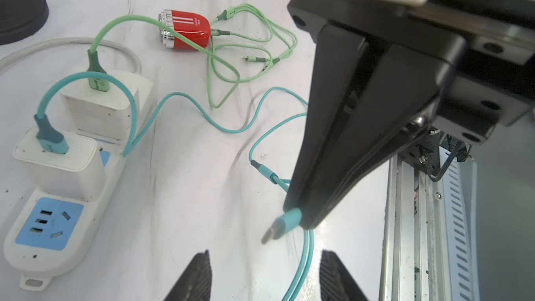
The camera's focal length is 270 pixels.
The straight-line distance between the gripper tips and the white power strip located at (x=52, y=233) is 0.20 m.
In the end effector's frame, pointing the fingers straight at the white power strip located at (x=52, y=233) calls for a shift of 0.17 m to the left and 0.08 m down.
